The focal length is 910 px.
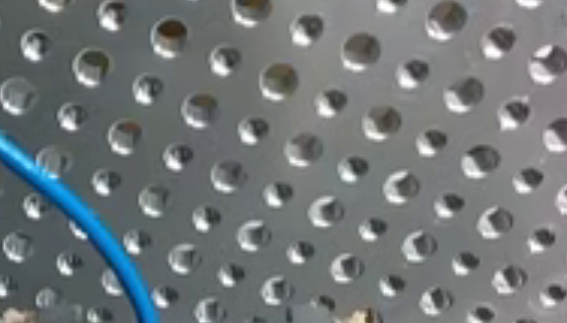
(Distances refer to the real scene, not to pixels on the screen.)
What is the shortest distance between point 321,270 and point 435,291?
0.035 meters

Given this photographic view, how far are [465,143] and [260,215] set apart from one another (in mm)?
55

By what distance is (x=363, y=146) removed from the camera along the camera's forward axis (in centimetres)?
23.5

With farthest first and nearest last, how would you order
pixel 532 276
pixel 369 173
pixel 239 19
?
1. pixel 532 276
2. pixel 369 173
3. pixel 239 19

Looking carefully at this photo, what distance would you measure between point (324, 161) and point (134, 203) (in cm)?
5.0

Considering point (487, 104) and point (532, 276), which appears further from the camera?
point (532, 276)

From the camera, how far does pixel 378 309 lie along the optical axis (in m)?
0.262

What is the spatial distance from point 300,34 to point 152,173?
5.1 cm

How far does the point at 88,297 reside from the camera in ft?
0.816

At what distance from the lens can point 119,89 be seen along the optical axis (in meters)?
0.219

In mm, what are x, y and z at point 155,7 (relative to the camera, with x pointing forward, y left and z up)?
(210, 30, 35)

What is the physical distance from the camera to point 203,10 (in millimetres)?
212

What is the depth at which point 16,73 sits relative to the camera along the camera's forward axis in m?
0.214

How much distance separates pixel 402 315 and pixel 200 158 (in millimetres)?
78

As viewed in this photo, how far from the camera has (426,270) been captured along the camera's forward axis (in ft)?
0.840

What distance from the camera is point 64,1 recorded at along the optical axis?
0.688 ft

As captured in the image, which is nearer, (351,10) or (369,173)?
(351,10)

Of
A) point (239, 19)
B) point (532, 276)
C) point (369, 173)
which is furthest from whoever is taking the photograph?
point (532, 276)

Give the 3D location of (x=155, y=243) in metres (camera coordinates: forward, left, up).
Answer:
(0.242, 0.034, -0.022)

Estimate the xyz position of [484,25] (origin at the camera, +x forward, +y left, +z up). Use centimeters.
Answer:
(22.2, -4.6, 3.1)

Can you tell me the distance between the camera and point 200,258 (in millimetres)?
246

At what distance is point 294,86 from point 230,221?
41 millimetres
